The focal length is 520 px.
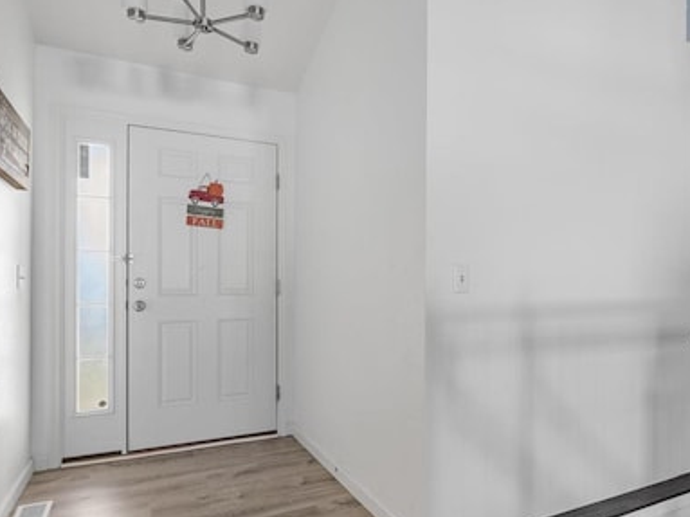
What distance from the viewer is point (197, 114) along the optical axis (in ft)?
11.9

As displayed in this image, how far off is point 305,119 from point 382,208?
1.47m

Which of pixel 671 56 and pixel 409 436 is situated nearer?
pixel 409 436

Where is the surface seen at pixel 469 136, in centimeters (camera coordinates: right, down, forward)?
(52, -51, 212)

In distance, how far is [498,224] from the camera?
2.16 m

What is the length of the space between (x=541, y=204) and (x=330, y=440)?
69.8 inches

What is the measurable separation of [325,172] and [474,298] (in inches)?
56.8

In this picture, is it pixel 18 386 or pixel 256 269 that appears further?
pixel 256 269

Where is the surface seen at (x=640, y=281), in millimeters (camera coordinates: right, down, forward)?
(1530, 121, 2504)

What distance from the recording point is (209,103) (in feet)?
12.0

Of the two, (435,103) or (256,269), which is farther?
(256,269)

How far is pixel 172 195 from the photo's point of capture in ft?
11.6

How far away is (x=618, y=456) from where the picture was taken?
7.91 feet

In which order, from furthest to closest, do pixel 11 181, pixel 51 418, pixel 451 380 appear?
pixel 51 418
pixel 11 181
pixel 451 380

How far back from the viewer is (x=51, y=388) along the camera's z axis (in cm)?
324

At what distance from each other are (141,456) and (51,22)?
257cm

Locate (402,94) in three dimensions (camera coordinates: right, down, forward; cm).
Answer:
(26, -70, 224)

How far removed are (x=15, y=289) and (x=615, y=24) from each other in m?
3.27

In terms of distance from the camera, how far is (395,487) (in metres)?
2.22

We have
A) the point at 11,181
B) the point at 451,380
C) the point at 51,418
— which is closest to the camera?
the point at 451,380

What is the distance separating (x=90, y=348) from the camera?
3387 mm

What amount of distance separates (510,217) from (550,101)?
59 cm

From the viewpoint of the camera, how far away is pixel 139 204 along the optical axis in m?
3.47
